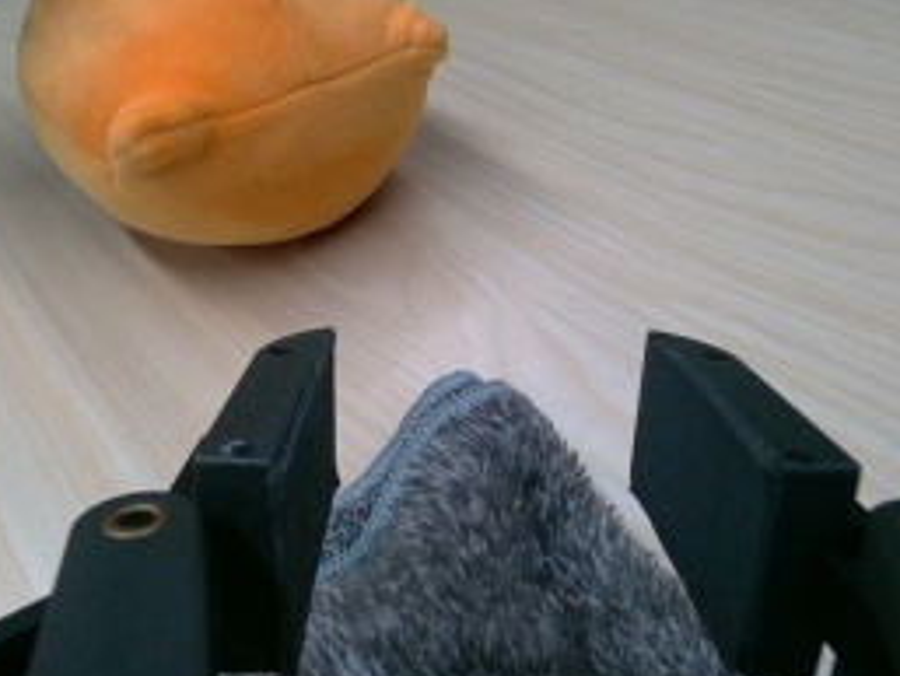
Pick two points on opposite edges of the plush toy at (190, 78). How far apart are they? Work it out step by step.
Actual size ≈ 12.4 cm
Opposite edges: (22, 78), (428, 78)
Size in pixels = 428 − 22 = 406 px
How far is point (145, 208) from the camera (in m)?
0.224
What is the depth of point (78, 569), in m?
0.061
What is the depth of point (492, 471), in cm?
16.3
